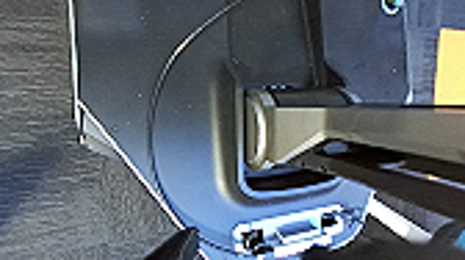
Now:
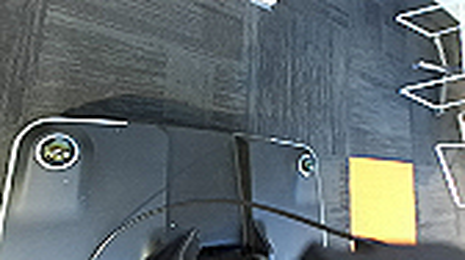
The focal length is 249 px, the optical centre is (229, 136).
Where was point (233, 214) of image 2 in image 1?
[301, 56]
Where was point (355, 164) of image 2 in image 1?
[444, 36]
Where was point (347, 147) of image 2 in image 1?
[437, 16]
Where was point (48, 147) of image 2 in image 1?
out of view
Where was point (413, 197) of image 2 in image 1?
out of view
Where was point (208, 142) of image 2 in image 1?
out of view
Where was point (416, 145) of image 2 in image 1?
out of view
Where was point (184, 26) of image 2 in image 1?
out of view
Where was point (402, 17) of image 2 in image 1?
out of view
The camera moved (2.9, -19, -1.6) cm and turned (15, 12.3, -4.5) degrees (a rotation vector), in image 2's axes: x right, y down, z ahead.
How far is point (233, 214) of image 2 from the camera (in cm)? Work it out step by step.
In image 1: (301, 56)
Lens distortion: small
Without the rotation = (301, 56) rotated by (-15, -12.3, 4.5) degrees = (247, 129)
Shift in y = 129 − 214 = -85 px
Pixels from centre = 129 − 136 = -7 px
Depth = (focal length × move down − pixels from centre × move ahead) ÷ shift = (249 × (-19) − (-7) × (-1.6)) ÷ (-85) = (-4731 − 11.2) ÷ (-85) = -4742.2 ÷ (-85) = 55.8 cm
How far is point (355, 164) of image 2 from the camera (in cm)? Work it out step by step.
In image 1: (444, 36)
Lens distortion: small
Without the rotation = (444, 36) rotated by (-15, -12.3, 4.5) degrees = (359, 126)
Shift in y = 126 − 164 = -38 px
Pixels from centre = 126 − 136 = -10 px
Depth = (focal length × move down − pixels from centre × move ahead) ÷ shift = (249 × (-19) − (-10) × (-1.6)) ÷ (-38) = (-4731 − 16) ÷ (-38) = -4747 ÷ (-38) = 124.9 cm
